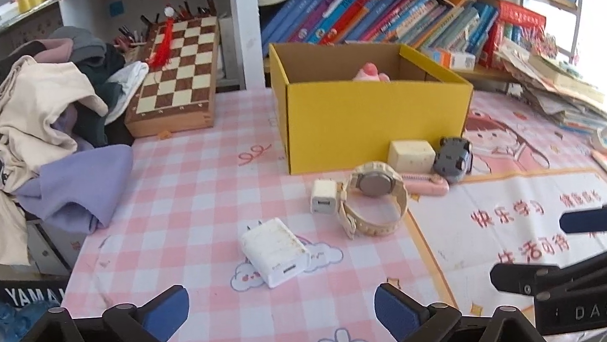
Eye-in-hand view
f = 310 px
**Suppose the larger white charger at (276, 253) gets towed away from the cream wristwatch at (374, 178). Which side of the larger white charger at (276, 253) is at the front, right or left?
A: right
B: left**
B

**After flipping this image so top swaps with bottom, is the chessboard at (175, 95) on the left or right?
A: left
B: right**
A

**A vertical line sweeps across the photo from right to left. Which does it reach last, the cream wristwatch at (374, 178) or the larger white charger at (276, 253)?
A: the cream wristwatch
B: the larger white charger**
B

